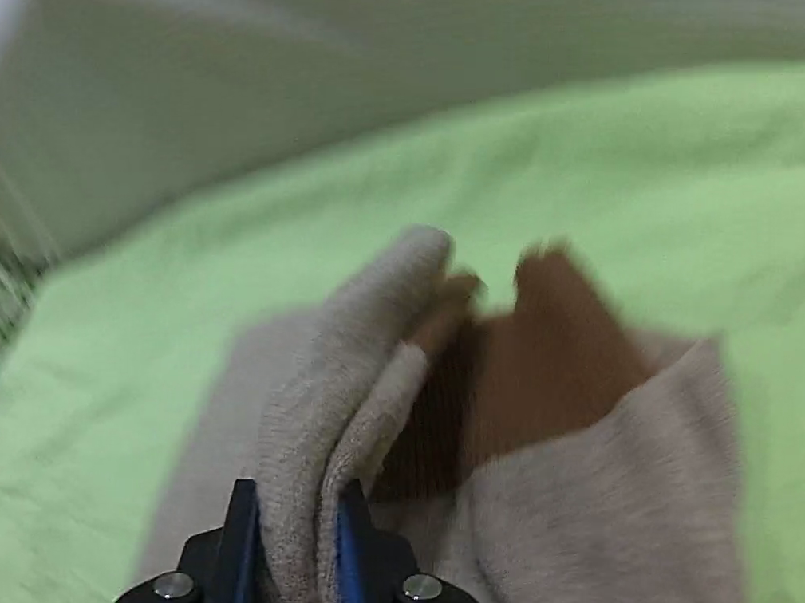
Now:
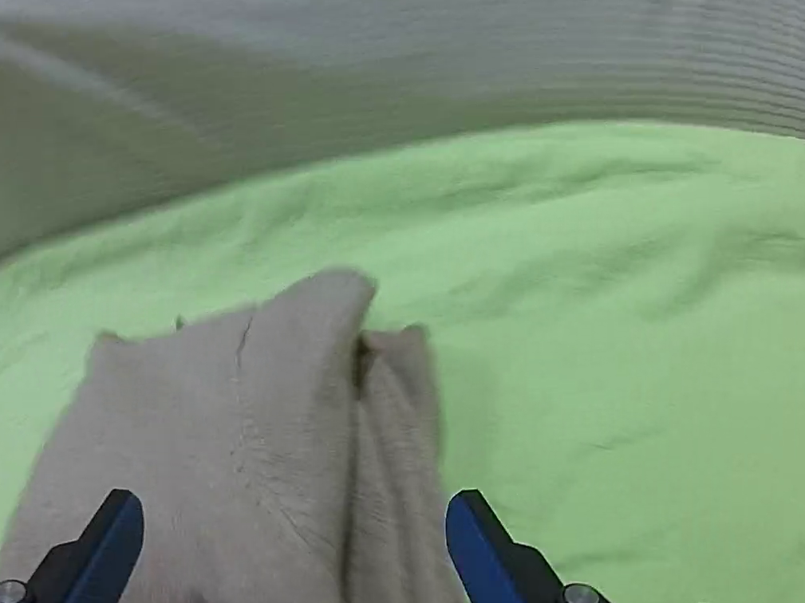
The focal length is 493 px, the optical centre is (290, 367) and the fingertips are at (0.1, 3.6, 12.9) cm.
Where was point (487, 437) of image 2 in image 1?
[769, 490]
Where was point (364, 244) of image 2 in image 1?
[612, 207]
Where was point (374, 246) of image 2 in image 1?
[625, 211]
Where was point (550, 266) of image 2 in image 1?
out of view
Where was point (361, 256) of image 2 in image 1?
[607, 223]
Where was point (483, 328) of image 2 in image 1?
[767, 338]
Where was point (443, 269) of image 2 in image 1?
[713, 248]
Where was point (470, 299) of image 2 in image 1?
[758, 293]
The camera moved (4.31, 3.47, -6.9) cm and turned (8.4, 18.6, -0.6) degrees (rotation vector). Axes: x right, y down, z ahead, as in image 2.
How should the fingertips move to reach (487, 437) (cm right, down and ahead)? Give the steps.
In image 1: (769, 490)
Lens distortion: too large to triangulate
Depth by eye ≈ 20.8 cm
Right of the camera ≈ 8.9 cm
Down from the camera ≈ 3.2 cm
Offset = (right, down, depth) - fingertips = (8.9, 3.2, 20.8) - (0.1, 3.6, 12.9) = (8.8, -0.4, 7.9) cm
Would the fingertips close on that exact spot? no
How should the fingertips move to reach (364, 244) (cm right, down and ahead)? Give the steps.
In image 1: (612, 207)
Lens distortion: too large to triangulate
Depth by eye ≈ 33.0 cm
Right of the camera ≈ 5.1 cm
Down from the camera ≈ -8.5 cm
Offset = (right, down, depth) - fingertips = (5.1, -8.5, 33.0) - (0.1, 3.6, 12.9) = (5.0, -12.1, 20.1) cm
Would the fingertips close on that exact spot? no
